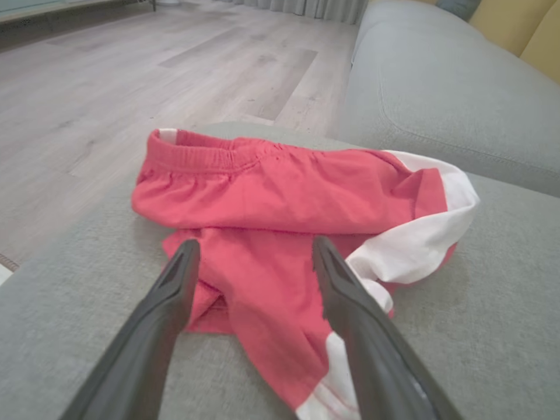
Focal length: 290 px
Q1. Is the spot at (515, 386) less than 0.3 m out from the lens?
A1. Yep.

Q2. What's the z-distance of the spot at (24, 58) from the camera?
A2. 1.312 m.

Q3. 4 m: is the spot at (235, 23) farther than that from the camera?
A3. Nope.

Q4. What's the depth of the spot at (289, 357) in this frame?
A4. 0.120 m.

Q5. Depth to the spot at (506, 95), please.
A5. 0.567 m.

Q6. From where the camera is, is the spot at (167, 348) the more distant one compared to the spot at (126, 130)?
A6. Nope.

